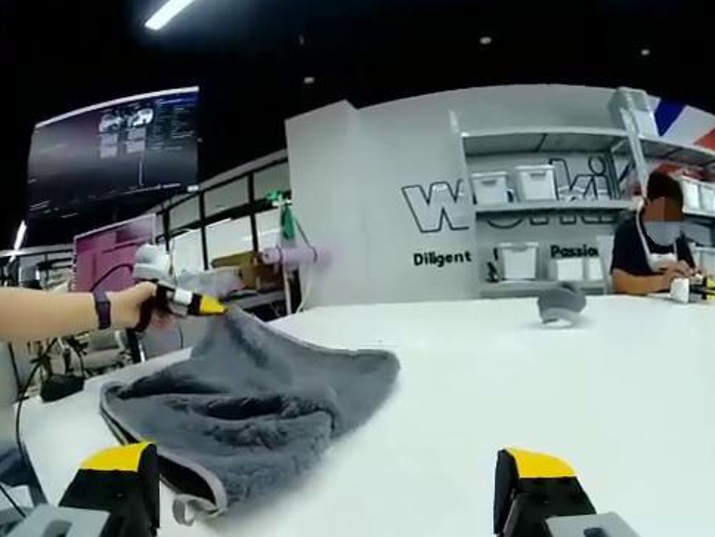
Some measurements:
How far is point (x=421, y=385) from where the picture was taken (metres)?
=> 0.38m
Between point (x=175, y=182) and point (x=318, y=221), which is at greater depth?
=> point (x=318, y=221)
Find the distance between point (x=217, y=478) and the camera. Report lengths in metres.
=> 0.14m
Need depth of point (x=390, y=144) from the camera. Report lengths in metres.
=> 2.83m
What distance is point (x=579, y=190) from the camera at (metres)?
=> 2.21m
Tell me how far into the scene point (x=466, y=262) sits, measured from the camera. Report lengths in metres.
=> 2.65m
